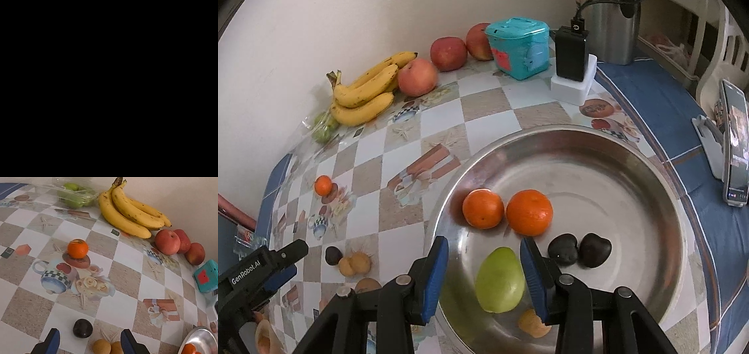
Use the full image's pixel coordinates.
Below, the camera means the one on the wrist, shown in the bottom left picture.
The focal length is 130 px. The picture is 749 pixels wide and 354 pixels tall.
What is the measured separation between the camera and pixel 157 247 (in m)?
0.377

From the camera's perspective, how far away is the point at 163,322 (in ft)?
0.773

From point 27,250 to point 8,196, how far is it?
0.941ft

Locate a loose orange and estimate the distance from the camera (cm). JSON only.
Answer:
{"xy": [78, 248], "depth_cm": 22.6}

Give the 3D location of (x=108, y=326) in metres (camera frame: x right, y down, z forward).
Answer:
(0.001, 0.094, 0.193)

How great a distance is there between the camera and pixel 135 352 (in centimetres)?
7.6

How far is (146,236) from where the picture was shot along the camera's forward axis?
345mm

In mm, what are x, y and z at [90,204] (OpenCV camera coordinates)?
(-48, -181, 366)

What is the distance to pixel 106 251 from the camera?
0.925 ft

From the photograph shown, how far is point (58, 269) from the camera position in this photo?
21.9cm

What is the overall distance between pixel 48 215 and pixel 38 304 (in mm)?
219

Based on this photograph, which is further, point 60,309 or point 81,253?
point 81,253

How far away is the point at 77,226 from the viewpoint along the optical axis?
0.297m

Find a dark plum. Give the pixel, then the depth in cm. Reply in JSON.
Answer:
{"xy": [82, 328], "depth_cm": 15.9}

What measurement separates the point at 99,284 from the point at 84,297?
1.52 inches

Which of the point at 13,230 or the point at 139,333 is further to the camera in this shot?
the point at 13,230

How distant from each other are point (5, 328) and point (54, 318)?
0.078 meters

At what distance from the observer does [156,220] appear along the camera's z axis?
0.334 m
